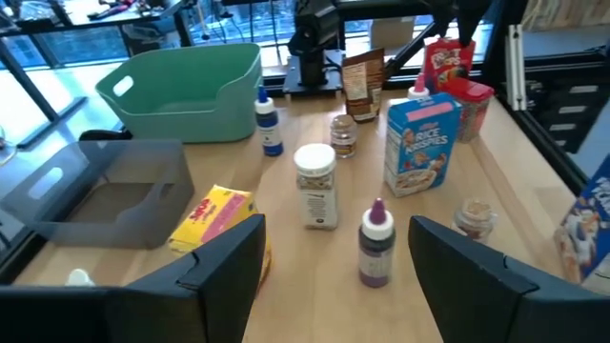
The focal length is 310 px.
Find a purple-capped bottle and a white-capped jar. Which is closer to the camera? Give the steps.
Purple-capped bottle: at (377, 233), depth ≈ 27.7 cm
White-capped jar: at (315, 155), depth ≈ 34.1 cm
Comparison: 27.7 < 34.1
Answer: purple-capped bottle
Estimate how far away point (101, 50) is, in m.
3.44
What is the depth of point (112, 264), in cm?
39.2
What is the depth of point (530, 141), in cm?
48.7
